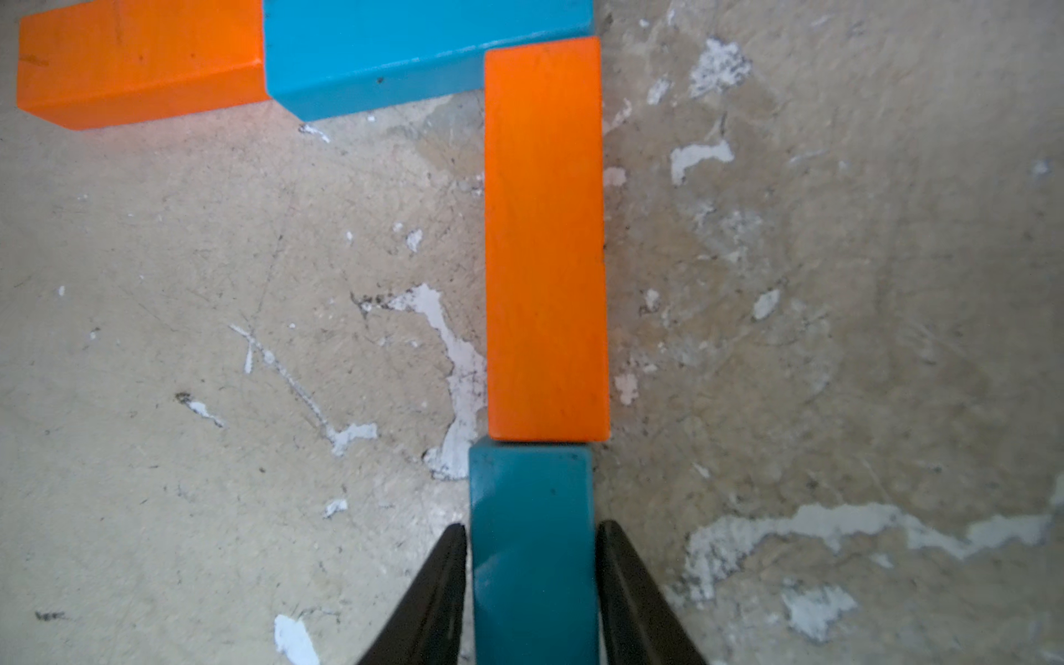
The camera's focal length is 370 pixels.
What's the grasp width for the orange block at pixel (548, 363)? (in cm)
approximately 2.8 cm
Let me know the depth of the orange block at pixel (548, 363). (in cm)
approximately 8.8 cm
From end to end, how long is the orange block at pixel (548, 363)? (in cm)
approximately 8.8 cm
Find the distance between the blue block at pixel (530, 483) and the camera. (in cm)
approximately 8.5 cm
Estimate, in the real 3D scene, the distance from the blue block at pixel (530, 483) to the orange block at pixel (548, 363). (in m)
approximately 0.026 m
